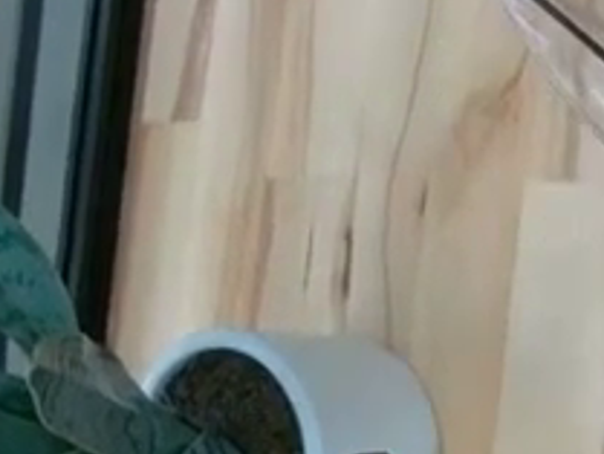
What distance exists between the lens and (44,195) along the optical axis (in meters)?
2.005

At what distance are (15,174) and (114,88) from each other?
1652mm

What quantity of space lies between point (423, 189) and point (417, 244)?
0.022 metres

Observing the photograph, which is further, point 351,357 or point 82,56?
point 82,56

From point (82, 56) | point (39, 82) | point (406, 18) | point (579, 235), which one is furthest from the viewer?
point (39, 82)

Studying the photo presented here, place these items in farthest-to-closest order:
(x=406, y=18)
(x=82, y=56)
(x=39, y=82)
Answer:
(x=39, y=82), (x=82, y=56), (x=406, y=18)

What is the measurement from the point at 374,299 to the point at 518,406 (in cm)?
8.0

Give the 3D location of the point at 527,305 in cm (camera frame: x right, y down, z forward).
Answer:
(8.4, 2.9, 34.1)

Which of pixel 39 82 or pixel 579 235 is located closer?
pixel 579 235

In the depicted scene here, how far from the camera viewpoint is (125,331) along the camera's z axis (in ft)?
1.586

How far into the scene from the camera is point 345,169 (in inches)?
15.98

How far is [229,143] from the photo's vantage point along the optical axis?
1.486ft

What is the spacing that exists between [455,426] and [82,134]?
254 millimetres

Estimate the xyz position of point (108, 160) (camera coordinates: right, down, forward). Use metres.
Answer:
(-0.094, -0.032, 0.496)

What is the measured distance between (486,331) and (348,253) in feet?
0.247

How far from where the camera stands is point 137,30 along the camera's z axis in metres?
0.502

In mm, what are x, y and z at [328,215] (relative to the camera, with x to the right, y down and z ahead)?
(12, -4, 409)

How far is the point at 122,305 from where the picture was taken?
487mm

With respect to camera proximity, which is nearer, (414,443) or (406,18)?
(414,443)

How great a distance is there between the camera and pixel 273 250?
0.427 metres

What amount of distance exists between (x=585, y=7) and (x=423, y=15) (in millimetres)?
72

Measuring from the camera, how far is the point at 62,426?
8.96 inches

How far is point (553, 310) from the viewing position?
0.333 m
